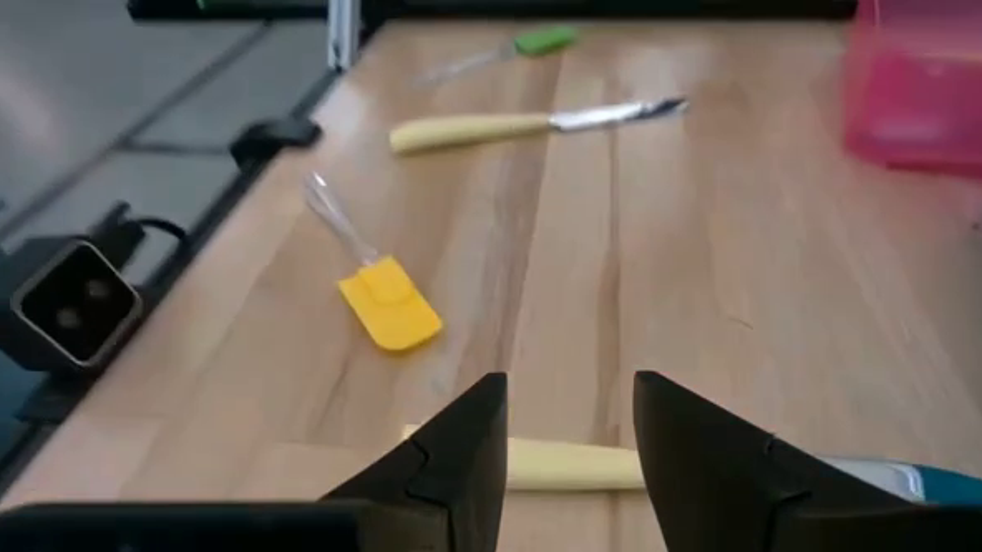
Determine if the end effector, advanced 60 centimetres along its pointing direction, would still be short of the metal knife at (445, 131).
No

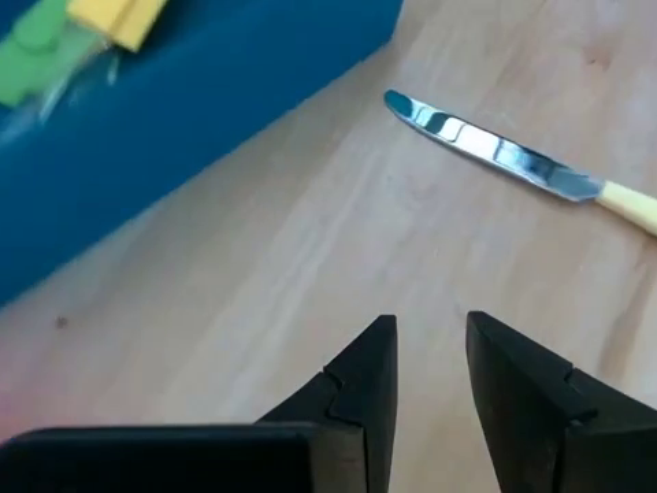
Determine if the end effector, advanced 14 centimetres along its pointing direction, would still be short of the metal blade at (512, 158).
No

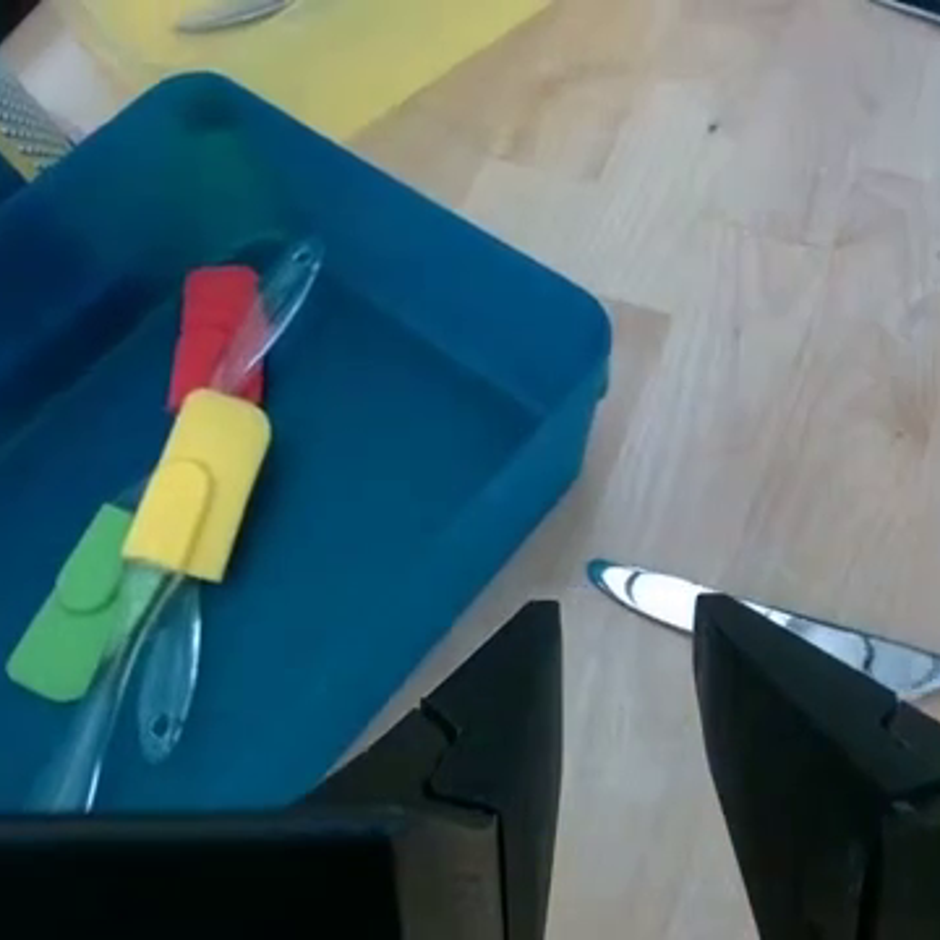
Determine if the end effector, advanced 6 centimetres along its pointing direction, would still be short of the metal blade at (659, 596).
Yes

